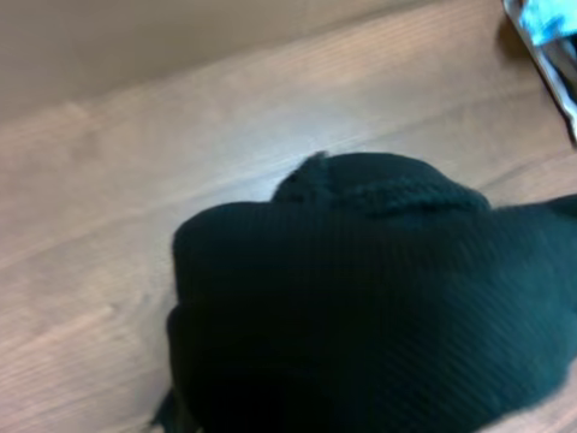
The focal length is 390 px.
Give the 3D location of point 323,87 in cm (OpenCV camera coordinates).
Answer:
(4.6, -16.7, 50.4)

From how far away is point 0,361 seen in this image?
0.411m

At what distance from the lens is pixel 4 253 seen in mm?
435

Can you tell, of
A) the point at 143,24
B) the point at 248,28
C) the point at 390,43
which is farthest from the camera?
the point at 390,43

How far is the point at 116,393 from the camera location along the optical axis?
0.412 metres

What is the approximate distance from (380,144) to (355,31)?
164 millimetres

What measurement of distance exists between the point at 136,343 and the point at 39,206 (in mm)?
195

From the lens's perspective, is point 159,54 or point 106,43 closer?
point 106,43

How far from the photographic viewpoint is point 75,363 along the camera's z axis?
16.36 inches

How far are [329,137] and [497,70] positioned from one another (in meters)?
0.255

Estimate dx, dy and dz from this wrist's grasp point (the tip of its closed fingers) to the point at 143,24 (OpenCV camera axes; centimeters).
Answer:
(-14.7, -23.0, 30.2)

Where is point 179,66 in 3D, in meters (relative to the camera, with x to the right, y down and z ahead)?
(-0.137, -0.188, 0.490)

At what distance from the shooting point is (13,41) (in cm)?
35.9

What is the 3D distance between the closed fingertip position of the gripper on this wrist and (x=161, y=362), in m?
0.375

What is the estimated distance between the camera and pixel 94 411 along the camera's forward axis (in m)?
0.407

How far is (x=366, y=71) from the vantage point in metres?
0.513

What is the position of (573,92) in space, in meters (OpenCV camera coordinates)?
(0.370, -0.161, 0.500)

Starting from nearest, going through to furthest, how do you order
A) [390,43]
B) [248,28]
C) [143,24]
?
[143,24] → [248,28] → [390,43]

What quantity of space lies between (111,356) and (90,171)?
21.3 cm

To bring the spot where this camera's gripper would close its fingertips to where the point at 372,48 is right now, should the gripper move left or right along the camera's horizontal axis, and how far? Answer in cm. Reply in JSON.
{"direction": "right", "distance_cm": 11.2}

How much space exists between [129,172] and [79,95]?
0.380 feet

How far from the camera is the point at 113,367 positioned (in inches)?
16.43

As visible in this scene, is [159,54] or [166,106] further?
[166,106]

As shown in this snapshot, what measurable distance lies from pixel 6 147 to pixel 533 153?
655mm

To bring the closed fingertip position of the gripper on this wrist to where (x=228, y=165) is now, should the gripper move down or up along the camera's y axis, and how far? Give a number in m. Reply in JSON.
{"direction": "up", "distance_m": 0.096}

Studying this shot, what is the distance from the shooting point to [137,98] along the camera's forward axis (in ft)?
1.589

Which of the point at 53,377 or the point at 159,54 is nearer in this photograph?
the point at 53,377
